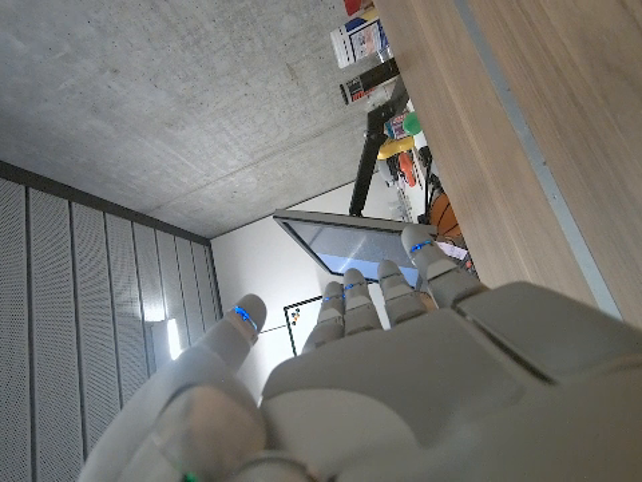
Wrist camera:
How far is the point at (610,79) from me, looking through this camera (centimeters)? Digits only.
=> 17.7
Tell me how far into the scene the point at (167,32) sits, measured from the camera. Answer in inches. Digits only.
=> 38.3
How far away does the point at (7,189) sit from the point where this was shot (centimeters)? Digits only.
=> 116.9
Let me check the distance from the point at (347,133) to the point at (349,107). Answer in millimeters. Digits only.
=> 205
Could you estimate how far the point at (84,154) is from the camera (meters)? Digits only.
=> 1.308
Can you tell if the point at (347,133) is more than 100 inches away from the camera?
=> no
